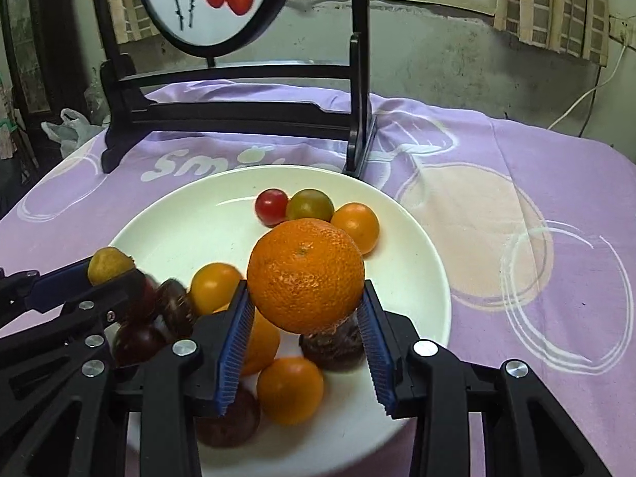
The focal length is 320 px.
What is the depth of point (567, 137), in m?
0.33
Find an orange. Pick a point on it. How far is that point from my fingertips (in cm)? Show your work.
Where the fingertips would meet: at (308, 295), depth: about 12.9 cm
Orange: at (305, 267), depth: about 10.0 cm
Forward = object depth - fingertip depth = 10.0 - 12.9 = -2.9 cm
Right of the fingertips: about -0.1 cm
Down from the fingertips: about -1.8 cm
Distance = sqrt(forward^2 + right^2 + down^2) = sqrt((-2.9)^2 + (-0.1)^2 + (-1.8)^2) = 3.4 cm
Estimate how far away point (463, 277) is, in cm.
21.7
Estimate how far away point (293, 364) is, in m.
0.15
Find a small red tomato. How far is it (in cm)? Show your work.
Location: (271, 203)
Edges: (254, 207), (286, 207)
Apparent size = 286 - 254 = 32 px
Real size: about 2.6 cm
Distance from the camera = focal length * real size / apparent size = 320 * 2.6 / 32 = 26.0 cm
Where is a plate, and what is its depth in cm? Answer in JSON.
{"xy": [206, 221], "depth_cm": 27.4}
